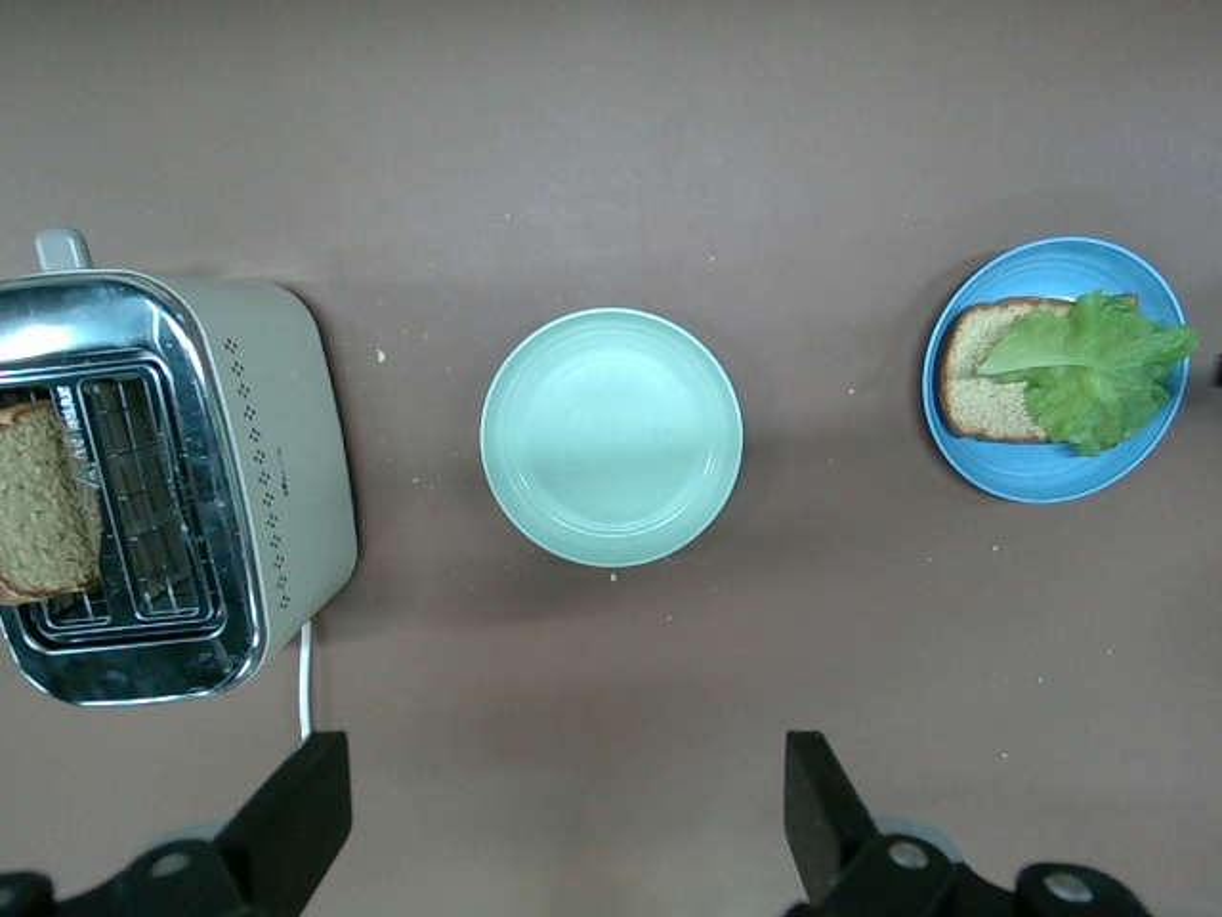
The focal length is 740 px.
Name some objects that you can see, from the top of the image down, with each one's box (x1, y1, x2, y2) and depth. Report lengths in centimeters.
1. silver toaster: [0, 229, 357, 705], 40.2 cm
2. blue plate: [922, 237, 1188, 502], 54.9 cm
3. green lettuce leaf: [978, 290, 1199, 457], 54.3 cm
4. bread slice: [938, 296, 1073, 443], 56.0 cm
5. mint green plate: [481, 308, 743, 567], 58.0 cm
6. bread slice: [0, 401, 101, 606], 40.8 cm

